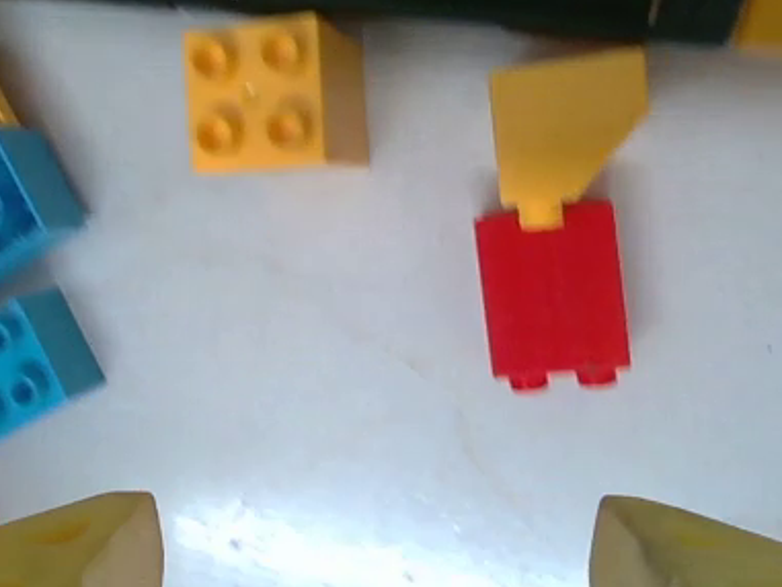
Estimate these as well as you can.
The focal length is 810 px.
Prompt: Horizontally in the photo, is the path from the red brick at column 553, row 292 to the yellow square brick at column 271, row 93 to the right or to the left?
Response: left

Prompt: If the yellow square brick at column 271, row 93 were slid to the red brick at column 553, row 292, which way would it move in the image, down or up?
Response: down

